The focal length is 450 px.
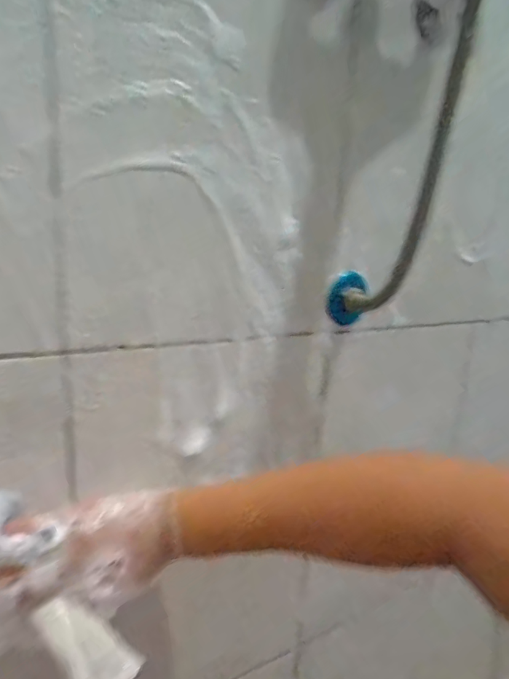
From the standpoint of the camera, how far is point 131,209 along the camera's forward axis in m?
0.341

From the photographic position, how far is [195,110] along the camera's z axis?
13.62 inches

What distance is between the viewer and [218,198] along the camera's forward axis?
0.369 metres

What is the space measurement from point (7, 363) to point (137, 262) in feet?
0.384

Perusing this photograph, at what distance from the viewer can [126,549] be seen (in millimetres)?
341

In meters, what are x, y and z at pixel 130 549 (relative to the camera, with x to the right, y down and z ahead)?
(-0.094, 0.160, 0.342)

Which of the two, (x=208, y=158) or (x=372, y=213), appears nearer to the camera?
(x=208, y=158)

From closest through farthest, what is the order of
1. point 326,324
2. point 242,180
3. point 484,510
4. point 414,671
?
1. point 484,510
2. point 242,180
3. point 326,324
4. point 414,671

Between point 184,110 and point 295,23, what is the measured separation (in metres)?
0.127

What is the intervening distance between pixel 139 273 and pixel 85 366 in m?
0.082

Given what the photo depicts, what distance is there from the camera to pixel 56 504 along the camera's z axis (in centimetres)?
35.2

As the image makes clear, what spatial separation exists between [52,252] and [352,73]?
301 millimetres

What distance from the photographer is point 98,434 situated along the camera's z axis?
0.361 m

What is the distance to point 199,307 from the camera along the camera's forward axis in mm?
383

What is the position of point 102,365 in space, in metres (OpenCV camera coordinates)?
(-0.116, 0.021, 0.350)

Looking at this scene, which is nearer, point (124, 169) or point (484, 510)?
point (484, 510)

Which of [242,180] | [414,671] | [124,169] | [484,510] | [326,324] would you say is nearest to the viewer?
[484,510]

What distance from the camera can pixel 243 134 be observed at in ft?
1.210

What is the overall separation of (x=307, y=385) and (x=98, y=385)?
20.3 centimetres

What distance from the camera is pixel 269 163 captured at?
1.260 feet

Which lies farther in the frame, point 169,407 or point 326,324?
point 326,324

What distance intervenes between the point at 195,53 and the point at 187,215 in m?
0.113

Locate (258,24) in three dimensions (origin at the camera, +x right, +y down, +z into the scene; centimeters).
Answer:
(0.3, -24.2, 35.6)
